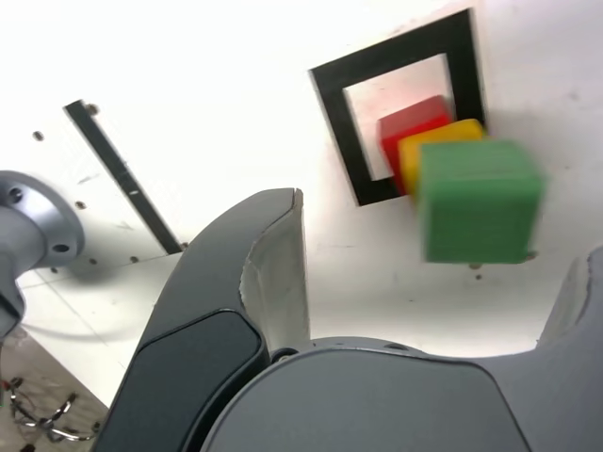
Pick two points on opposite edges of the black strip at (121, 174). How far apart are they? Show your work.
Actual span ≈ 14.9 cm
Edge pixels: (72, 104), (176, 253)
Apparent span = √((176 − 72)² + (253 − 104)²) = 182 px
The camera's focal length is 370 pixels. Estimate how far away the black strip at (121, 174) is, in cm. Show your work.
Depth = focal length × actual span / apparent span = 370 × 14.9 / 182 = 30.3 cm
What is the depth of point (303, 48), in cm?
22.9
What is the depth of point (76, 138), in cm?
29.6
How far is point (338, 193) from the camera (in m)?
0.282
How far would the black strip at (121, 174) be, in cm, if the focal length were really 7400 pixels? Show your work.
Depth = focal length × actual span / apparent span = 7400 × 14.9 / 182 = 605.8 cm
